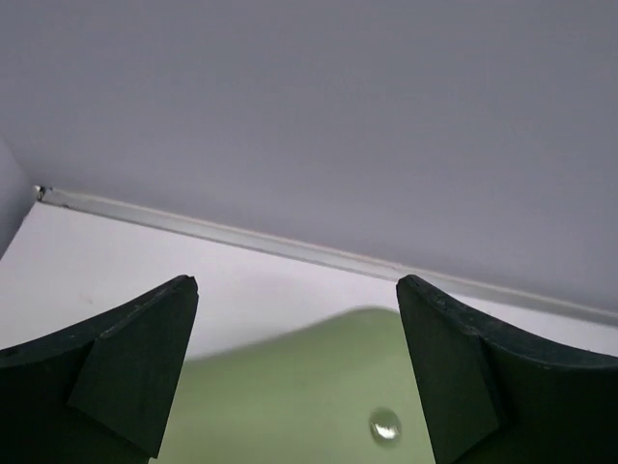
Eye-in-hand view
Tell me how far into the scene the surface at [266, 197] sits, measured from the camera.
Looks like 56.7 cm.
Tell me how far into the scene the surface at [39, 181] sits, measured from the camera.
Looks like 59.7 cm.
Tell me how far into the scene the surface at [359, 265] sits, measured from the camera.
Looks like 67.8 cm.
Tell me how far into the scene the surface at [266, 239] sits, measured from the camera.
Looks like 65.3 cm.
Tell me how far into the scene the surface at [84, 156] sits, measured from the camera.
Looks like 53.5 cm.
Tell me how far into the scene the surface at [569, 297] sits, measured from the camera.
Looks like 72.3 cm.
